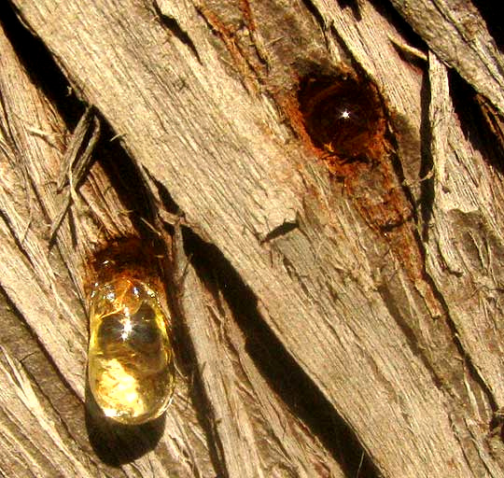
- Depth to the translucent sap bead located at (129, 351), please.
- Looks like 131 millimetres.
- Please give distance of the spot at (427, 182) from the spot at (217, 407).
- roughly 36 millimetres
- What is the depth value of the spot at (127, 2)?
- I'd say 123 millimetres.
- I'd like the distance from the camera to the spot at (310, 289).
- Somewhere near 129 millimetres.
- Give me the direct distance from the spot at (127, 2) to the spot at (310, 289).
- About 38 millimetres apart.
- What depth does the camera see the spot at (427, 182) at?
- Approximately 128 millimetres.
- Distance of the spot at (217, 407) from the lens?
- About 134 millimetres from the camera.
